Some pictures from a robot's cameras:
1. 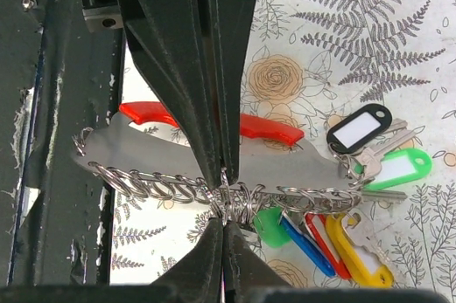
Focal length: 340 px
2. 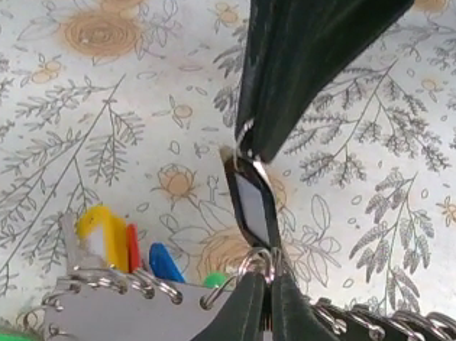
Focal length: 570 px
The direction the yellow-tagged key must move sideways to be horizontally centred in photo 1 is left.
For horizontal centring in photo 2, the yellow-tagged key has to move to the right.
